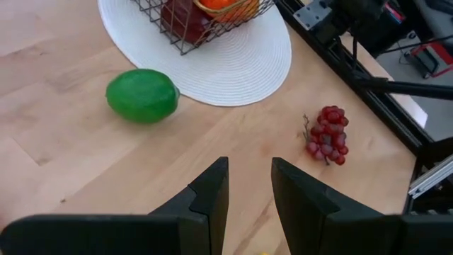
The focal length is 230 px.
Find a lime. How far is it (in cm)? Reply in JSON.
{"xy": [142, 95], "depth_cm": 26.6}
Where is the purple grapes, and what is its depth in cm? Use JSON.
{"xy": [327, 133], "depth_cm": 39.3}
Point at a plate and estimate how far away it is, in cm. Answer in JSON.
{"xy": [233, 67], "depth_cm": 41.1}
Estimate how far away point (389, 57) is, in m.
2.55
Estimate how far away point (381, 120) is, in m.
0.53
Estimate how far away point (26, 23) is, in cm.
30.1
